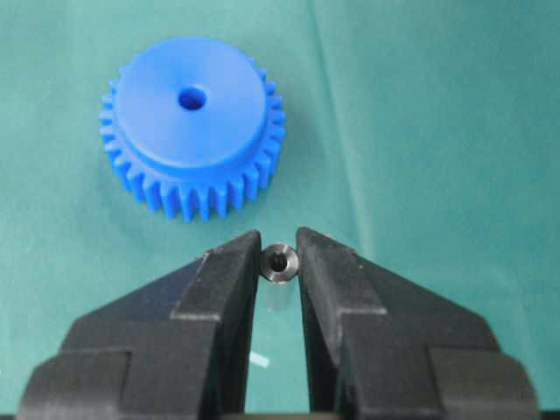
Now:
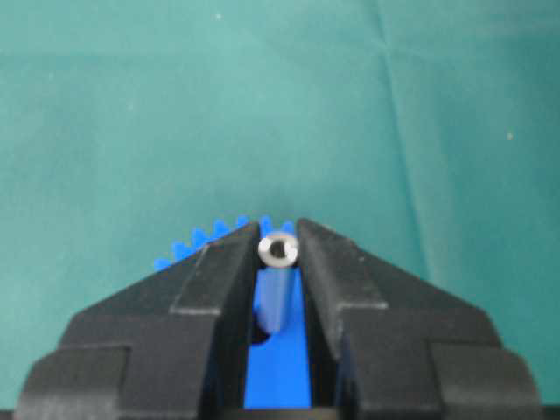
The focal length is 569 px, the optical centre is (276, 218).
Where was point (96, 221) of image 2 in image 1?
[60, 27]
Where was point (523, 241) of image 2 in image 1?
[380, 35]
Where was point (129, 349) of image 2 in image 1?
on the gripper
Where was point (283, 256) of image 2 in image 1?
moved
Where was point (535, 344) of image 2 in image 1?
[387, 101]
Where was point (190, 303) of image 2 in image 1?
on the gripper
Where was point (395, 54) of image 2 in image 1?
out of view
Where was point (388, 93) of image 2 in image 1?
out of view
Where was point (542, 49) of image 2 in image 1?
out of view
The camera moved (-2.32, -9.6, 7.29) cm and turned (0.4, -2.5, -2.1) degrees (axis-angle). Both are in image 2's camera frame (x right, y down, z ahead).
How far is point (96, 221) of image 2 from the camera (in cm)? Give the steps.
In image 1: (60, 27)
Lens distortion: small
With the camera's turn undone = (60, 27) rotated by (-0.4, 2.5, 2.1) degrees = (95, 27)
Disparity in y = 27 − 221 = -194 px
Pixels from centre = 27 − 218 = -191 px
Depth = (focal length × move down − pixels from centre × move ahead) ÷ disparity = (569 × (-9.6) − (-191) × 7.29) ÷ (-194) = (-5462.4 − (-1392.39)) ÷ (-194) = -4070.01 ÷ (-194) = 21.0 cm
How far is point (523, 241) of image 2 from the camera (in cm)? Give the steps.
In image 1: (380, 35)
Lens distortion: small
With the camera's turn undone = (380, 35) rotated by (-0.4, 2.5, 2.1) degrees = (412, 42)
Disparity in y = 42 − 241 = -199 px
Pixels from centre = 42 − 218 = -176 px
Depth = (focal length × move down − pixels from centre × move ahead) ÷ disparity = (569 × (-9.6) − (-176) × 7.29) ÷ (-199) = (-5462.4 − (-1283.04)) ÷ (-199) = -4179.36 ÷ (-199) = 21.0 cm
